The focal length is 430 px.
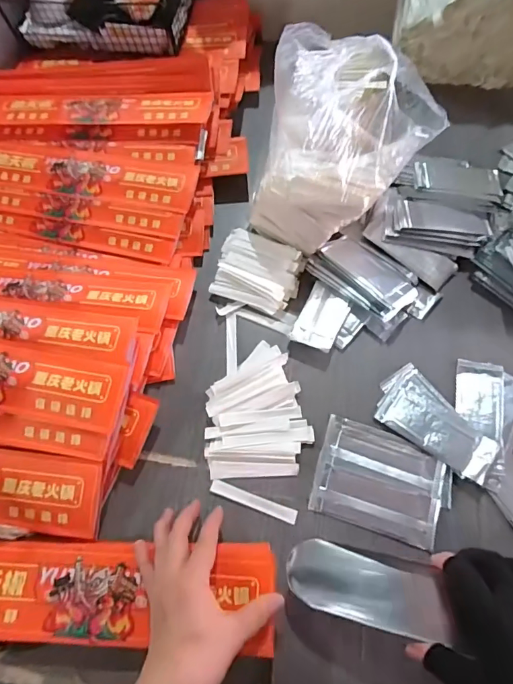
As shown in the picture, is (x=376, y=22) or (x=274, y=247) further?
(x=376, y=22)

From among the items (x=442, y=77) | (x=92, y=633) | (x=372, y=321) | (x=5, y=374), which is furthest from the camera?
(x=442, y=77)

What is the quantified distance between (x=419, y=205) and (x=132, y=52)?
1.688ft

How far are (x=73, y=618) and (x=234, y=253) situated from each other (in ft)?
1.36

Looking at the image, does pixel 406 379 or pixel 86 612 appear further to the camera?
pixel 406 379

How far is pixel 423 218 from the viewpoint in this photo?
55.2 centimetres

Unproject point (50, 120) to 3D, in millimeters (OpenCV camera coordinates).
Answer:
(-293, -315, 602)

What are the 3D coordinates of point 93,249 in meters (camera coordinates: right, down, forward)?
(-0.216, -0.124, 0.571)

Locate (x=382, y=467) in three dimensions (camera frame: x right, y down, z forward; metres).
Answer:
(0.132, 0.130, 0.464)

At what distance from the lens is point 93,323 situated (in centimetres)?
47.4

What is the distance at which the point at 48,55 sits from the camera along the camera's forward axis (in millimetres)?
697

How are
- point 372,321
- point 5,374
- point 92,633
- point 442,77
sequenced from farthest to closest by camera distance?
point 442,77 > point 372,321 > point 5,374 > point 92,633

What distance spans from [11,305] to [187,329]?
0.664ft

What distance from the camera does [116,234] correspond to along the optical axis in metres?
0.57

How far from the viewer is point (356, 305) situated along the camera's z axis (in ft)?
1.74

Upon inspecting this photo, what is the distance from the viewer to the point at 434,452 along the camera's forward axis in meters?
0.46

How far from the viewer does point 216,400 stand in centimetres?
49.2

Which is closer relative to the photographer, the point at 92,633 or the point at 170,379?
the point at 92,633

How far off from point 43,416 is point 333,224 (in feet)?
1.26

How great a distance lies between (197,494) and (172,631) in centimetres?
13.0

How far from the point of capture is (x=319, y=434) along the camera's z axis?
1.574ft

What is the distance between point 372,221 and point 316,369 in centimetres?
21.6

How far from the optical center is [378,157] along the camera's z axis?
0.47m
